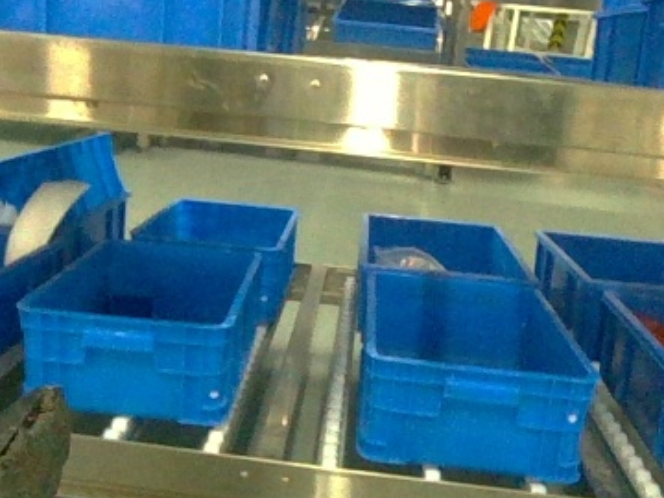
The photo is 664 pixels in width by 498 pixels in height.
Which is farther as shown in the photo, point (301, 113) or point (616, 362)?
point (616, 362)

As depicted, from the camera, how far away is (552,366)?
1.24 meters

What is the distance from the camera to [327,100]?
82.5 centimetres

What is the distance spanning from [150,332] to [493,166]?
21.90 inches

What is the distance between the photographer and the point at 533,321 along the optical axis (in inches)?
54.00

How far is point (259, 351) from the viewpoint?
144.3 cm

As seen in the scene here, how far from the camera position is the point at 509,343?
1454mm

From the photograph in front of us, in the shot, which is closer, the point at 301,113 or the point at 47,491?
the point at 47,491

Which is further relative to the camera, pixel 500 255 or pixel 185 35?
pixel 500 255

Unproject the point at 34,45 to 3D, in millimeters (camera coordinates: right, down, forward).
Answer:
(-340, -233, 822)

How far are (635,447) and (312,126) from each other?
794 mm

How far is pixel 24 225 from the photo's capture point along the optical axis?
1.46m

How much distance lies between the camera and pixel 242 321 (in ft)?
3.96

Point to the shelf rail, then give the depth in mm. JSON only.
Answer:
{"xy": [316, 491], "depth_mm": 1035}

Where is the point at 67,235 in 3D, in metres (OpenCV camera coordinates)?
(-0.541, -0.029, 1.489)

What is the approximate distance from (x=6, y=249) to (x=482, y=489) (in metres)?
1.00

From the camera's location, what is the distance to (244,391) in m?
1.28

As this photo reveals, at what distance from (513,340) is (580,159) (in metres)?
0.69
